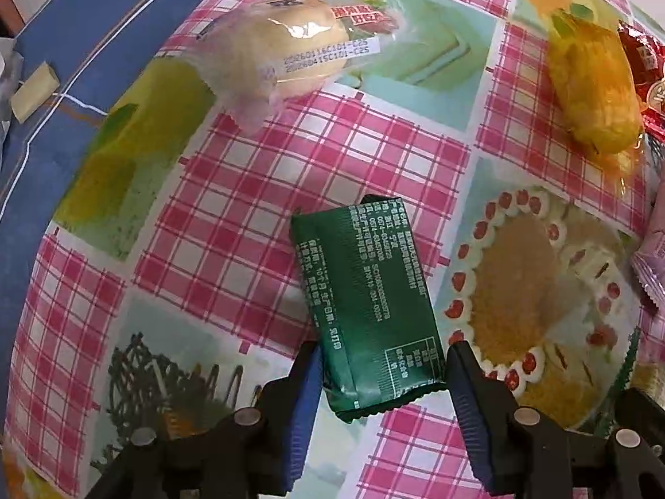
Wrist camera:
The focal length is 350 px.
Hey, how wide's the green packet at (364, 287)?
Measured across, the green packet at (364, 287) comes to 3.9 centimetres.
